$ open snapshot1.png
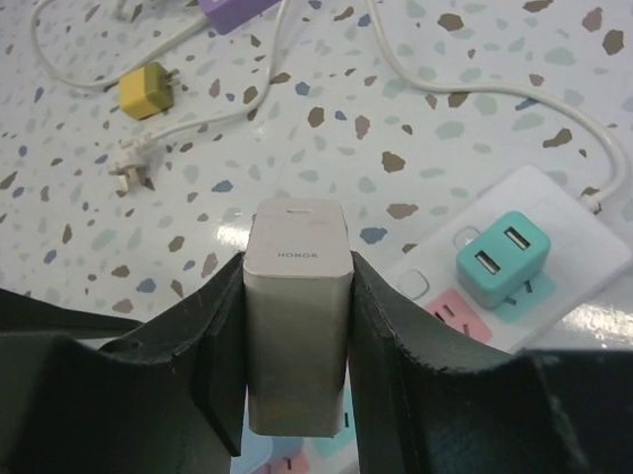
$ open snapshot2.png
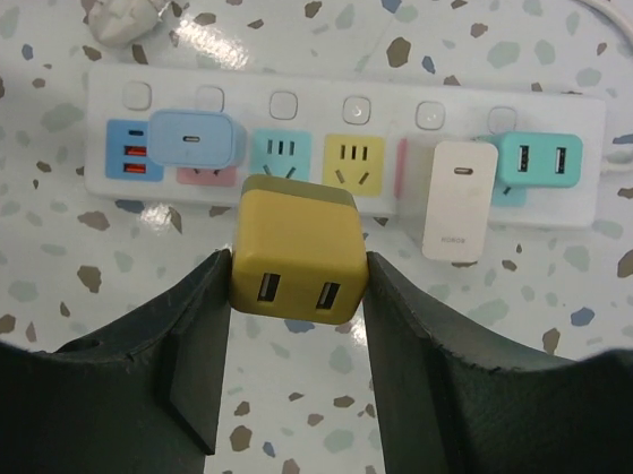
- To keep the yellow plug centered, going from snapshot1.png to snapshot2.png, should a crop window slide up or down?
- Down.
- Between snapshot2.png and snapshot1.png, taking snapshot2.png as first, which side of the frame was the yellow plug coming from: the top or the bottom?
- The bottom.
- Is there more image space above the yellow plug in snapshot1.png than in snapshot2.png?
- No.
